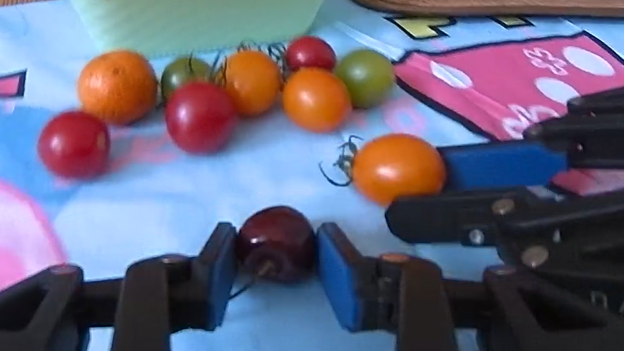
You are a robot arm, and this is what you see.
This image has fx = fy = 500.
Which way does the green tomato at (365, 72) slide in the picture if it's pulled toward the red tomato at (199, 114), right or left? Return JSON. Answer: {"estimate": "left"}
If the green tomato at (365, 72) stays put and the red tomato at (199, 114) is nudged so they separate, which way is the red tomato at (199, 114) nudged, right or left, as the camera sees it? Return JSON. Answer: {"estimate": "left"}
